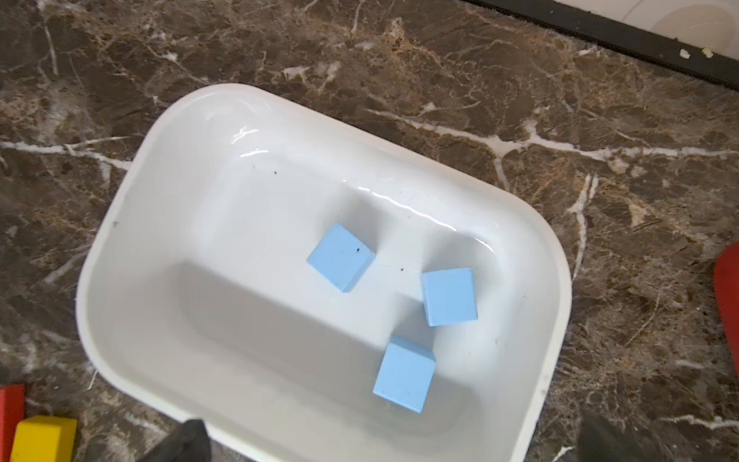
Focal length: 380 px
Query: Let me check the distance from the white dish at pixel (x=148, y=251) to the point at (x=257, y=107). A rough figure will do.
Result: Somewhere around 11cm.
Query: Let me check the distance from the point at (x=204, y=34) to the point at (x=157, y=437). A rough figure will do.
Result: Somewhere around 27cm.
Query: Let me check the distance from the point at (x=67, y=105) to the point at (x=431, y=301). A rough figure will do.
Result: Somewhere around 30cm.
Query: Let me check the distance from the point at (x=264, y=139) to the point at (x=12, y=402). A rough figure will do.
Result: Somewhere around 23cm.
